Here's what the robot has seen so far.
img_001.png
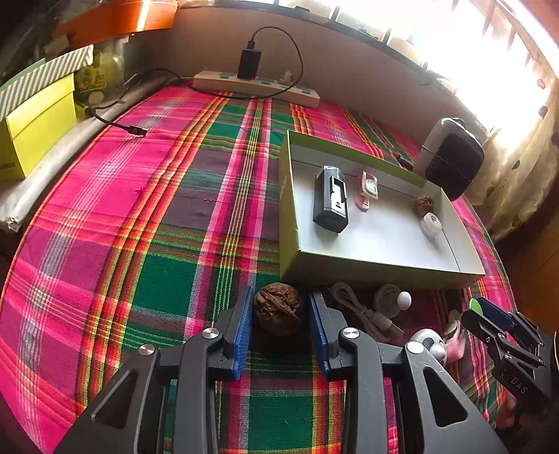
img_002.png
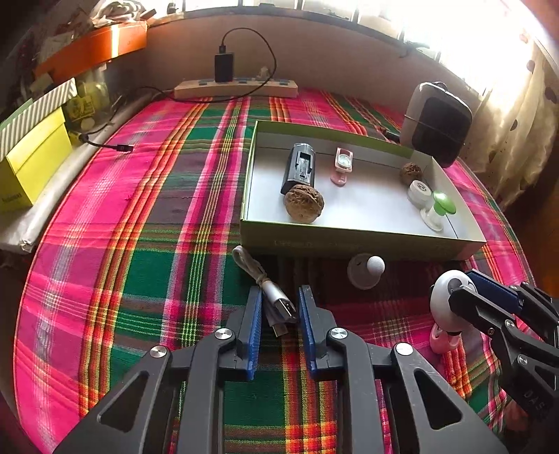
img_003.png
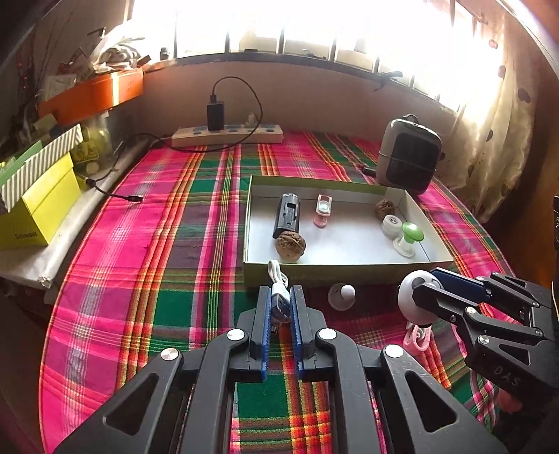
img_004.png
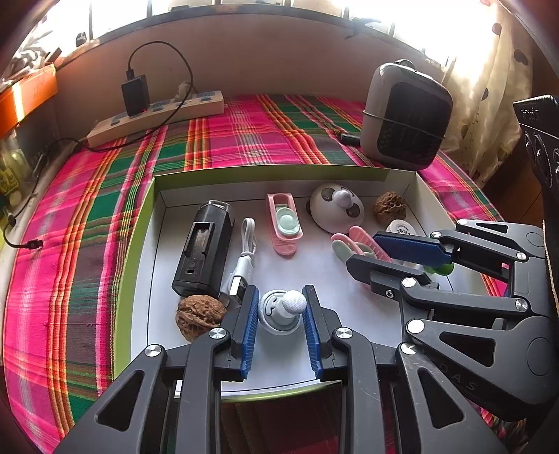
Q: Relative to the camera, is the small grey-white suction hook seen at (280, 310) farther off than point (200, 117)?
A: Nope.
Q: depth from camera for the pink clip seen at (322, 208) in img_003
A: The camera is 25.4 centimetres from the pink clip seen at (322, 208) in img_003.
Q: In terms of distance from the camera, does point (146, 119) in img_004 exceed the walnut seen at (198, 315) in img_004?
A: Yep.
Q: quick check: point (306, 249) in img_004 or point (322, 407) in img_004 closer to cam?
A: That would be point (322, 407) in img_004.
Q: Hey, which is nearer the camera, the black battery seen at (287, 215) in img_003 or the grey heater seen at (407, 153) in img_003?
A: the black battery
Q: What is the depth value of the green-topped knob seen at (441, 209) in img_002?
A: I'd say 17.1 centimetres.
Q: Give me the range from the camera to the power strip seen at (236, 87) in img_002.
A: About 34.4 centimetres from the camera.
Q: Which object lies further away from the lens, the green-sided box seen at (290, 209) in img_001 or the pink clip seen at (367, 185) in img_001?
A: The pink clip is more distant.
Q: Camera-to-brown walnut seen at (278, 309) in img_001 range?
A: 10.7 centimetres, roughly.
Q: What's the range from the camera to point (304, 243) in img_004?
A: 15.7 centimetres, roughly.
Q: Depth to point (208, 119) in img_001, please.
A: About 24.4 centimetres.
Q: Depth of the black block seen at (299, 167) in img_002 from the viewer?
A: The depth is 18.1 centimetres.
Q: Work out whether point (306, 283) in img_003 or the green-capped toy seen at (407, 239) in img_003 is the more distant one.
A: I'd go with the green-capped toy seen at (407, 239) in img_003.
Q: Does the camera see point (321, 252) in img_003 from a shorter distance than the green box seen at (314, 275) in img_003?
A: Nope.
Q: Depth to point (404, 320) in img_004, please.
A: About 8.1 centimetres from the camera.
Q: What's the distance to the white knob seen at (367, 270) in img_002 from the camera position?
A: About 13.3 centimetres.
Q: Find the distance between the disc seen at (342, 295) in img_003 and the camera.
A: Somewhere near 16.7 centimetres.
